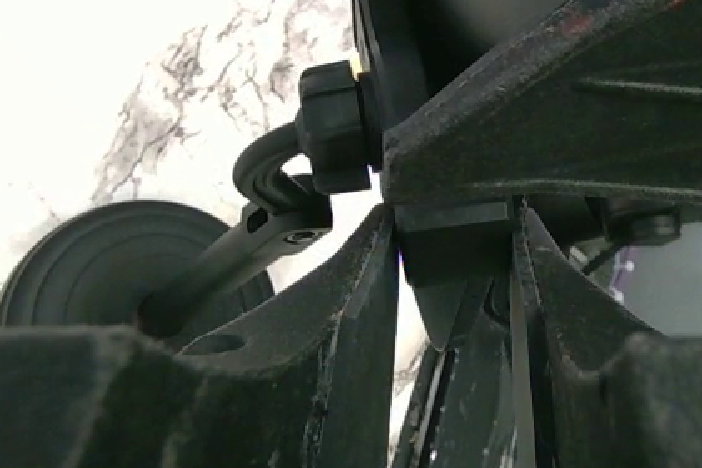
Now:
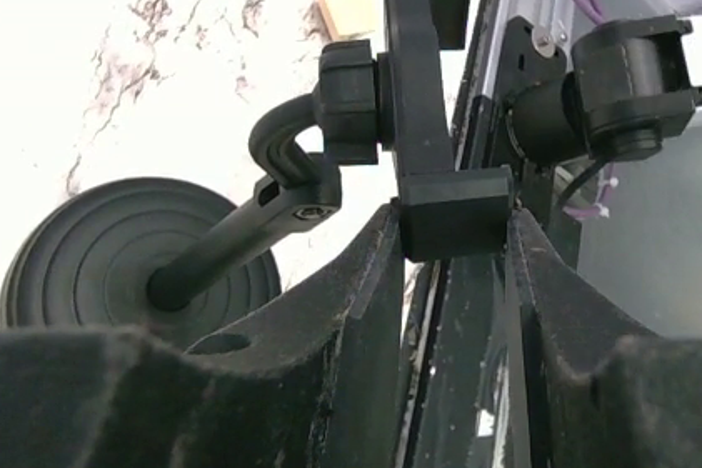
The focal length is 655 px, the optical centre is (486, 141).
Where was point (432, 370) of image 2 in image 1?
[433, 455]
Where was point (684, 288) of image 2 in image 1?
hidden
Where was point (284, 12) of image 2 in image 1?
hidden
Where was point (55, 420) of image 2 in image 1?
on the gripper
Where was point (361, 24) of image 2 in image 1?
hidden
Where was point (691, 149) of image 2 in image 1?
out of view
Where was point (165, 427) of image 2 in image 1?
on the gripper
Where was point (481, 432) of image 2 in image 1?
out of view
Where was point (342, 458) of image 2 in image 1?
on the gripper
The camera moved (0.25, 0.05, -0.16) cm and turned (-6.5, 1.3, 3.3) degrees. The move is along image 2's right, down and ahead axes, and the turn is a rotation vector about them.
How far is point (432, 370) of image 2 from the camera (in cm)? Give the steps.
In image 1: (433, 455)
Lens distortion: small
Corrected for the turn = (433, 455) rotated by (6.5, -1.3, -3.3) degrees = (436, 371)
Disparity in x = 436 - 432 = 4 px, too small to triangulate
Depth ≈ 40.6 cm
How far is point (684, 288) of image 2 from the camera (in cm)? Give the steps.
In image 1: hidden, so can't triangulate
Depth ≈ 64.0 cm
